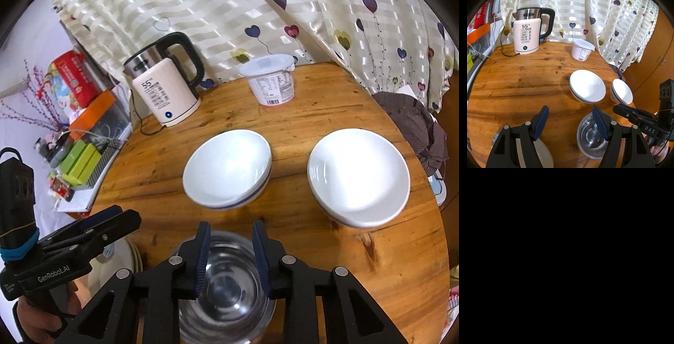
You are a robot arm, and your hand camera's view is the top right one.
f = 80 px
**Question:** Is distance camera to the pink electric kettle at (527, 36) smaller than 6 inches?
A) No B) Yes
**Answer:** A) No

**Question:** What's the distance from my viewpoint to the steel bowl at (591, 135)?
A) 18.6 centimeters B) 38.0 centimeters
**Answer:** A) 18.6 centimeters

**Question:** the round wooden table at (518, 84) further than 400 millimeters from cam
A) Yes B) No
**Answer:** B) No

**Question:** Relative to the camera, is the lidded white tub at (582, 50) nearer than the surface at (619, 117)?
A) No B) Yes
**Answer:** A) No

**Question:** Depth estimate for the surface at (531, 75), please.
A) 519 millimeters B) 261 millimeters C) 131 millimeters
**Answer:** B) 261 millimeters

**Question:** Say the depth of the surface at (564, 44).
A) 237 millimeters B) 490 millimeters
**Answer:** B) 490 millimeters

